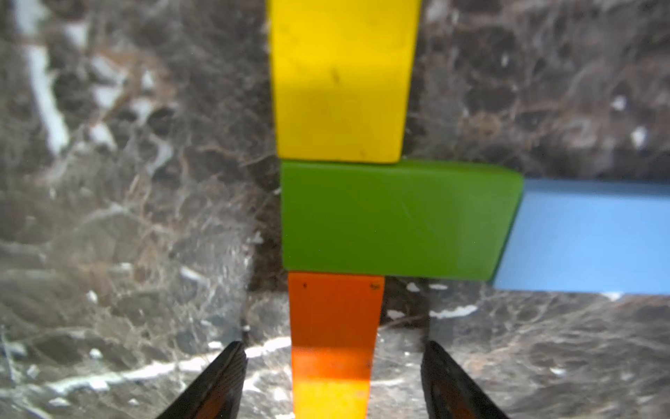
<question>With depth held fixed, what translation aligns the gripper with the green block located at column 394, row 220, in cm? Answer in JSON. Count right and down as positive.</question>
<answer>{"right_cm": 1.6, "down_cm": -5.9}</answer>
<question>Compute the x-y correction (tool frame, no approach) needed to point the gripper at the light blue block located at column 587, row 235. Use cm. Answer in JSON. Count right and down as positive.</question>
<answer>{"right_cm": 6.6, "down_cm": -5.6}</answer>
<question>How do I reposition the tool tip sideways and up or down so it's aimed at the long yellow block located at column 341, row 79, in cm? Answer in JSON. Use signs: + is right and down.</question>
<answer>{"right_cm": 0.1, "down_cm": -8.9}</answer>
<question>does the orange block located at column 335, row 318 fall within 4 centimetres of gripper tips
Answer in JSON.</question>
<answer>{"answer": true}</answer>
